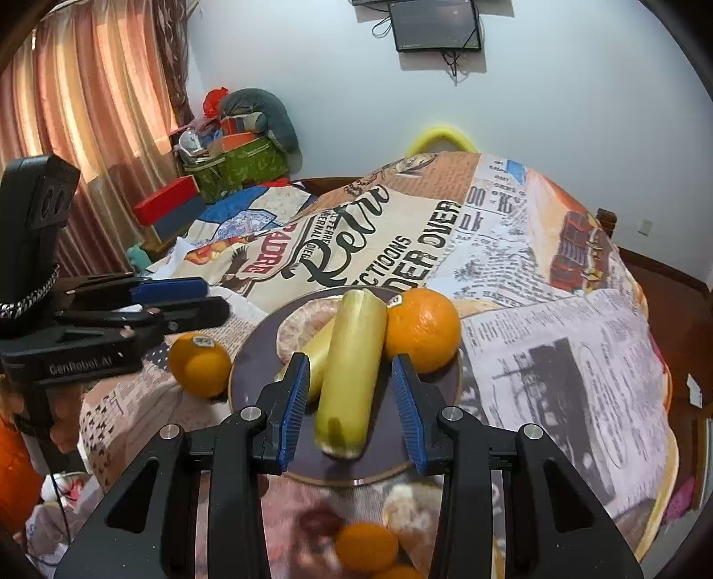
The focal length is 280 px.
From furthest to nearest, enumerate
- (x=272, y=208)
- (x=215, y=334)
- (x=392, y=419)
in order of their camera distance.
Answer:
(x=272, y=208) > (x=215, y=334) > (x=392, y=419)

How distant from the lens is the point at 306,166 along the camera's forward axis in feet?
5.374

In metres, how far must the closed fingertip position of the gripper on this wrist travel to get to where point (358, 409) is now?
0.053

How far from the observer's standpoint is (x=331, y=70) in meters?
1.117

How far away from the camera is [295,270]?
1.114 ft

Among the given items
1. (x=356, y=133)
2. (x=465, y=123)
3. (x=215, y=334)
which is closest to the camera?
(x=215, y=334)

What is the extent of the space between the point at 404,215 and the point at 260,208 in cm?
68.5

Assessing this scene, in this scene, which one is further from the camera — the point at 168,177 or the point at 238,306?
the point at 168,177

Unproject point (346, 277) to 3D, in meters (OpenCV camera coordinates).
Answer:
(-0.003, -0.022, 0.328)

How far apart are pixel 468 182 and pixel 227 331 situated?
0.476 meters

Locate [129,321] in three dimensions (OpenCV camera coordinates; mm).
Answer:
(-103, 12, 99)

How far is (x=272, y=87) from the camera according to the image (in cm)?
130.0

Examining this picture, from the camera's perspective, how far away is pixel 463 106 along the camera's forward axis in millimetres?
1000

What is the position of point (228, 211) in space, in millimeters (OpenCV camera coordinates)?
(-448, -315, 934)

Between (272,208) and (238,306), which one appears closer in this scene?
(238,306)

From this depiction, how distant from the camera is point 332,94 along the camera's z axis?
1.225 m

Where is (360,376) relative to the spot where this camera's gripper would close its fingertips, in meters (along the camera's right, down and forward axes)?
(0.007, 0.016, 0.045)

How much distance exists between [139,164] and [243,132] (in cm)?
72.8

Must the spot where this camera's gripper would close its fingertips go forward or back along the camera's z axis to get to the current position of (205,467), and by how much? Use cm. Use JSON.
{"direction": "back", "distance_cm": 6.7}

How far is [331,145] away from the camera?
1.463 m

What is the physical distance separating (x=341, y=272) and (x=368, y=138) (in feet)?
4.294

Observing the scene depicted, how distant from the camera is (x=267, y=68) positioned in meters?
1.211

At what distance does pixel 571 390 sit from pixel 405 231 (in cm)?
31.3

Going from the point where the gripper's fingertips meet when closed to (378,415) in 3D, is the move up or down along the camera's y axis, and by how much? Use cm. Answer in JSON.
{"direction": "down", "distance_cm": 5.5}

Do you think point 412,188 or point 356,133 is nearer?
point 412,188

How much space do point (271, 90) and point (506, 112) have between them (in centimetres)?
134.9

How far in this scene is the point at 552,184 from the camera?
17.23 inches
